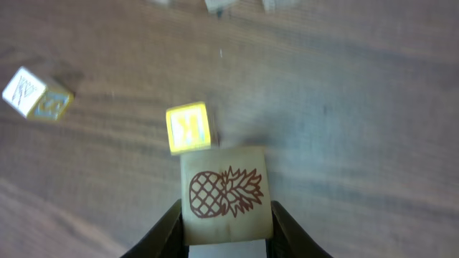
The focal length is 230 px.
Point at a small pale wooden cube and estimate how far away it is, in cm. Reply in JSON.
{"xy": [39, 99], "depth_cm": 18.2}
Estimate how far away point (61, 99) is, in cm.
19.9
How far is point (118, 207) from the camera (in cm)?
19.2
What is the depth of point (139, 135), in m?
0.20
